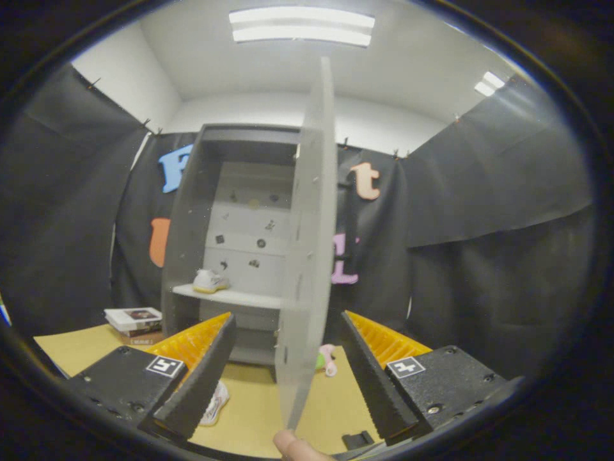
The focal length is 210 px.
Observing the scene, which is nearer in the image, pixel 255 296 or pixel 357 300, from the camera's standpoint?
pixel 255 296

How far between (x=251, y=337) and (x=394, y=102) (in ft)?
8.312

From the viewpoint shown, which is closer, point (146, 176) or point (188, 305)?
point (188, 305)

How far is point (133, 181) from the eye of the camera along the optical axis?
0.914m

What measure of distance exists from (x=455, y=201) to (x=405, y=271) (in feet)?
1.860

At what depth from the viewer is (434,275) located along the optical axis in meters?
0.982

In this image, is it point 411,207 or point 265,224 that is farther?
point 411,207

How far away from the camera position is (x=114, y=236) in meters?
0.829

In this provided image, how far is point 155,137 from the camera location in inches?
40.59

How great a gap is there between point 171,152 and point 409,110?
92.48 inches

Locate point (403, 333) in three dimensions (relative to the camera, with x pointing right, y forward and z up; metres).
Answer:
(0.639, 1.080, -0.737)

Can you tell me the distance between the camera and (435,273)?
97.3 centimetres

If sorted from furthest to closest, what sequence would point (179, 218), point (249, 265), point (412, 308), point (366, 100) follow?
point (366, 100) → point (412, 308) → point (249, 265) → point (179, 218)

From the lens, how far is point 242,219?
2.695 ft

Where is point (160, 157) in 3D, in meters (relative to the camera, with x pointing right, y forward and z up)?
(-0.927, 1.031, 0.562)

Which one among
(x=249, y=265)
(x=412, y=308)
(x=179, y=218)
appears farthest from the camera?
(x=412, y=308)

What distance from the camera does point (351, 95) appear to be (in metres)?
1.665

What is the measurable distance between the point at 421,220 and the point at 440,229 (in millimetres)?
170

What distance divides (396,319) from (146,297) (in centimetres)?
146.0

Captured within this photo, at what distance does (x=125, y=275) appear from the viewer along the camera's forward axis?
2.696 ft

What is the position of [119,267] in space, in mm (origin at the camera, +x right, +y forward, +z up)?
(-1060, 818, -230)

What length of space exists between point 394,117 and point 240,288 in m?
2.155

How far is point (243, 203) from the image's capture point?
33.07 inches
